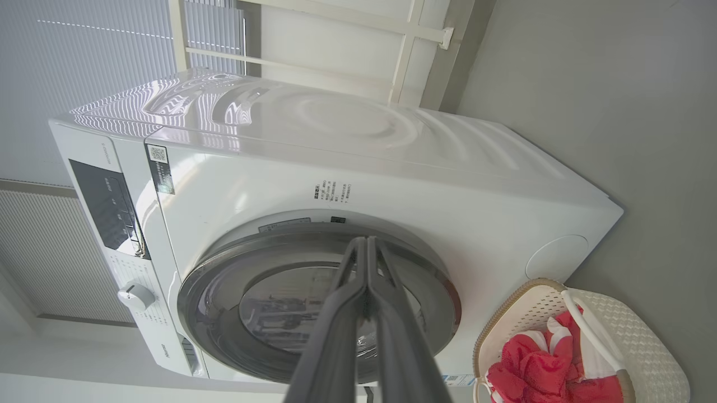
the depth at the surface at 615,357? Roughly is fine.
about 11 inches
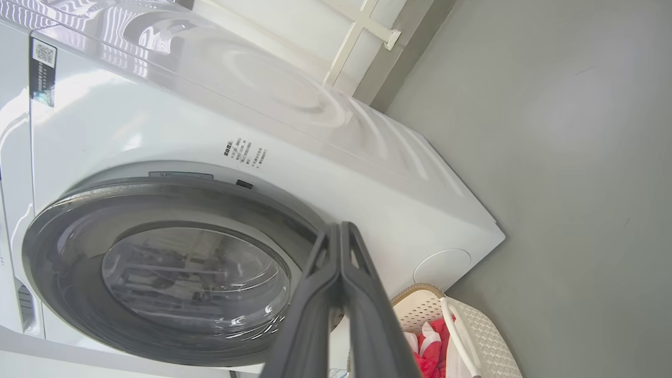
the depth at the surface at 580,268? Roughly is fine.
about 16 inches
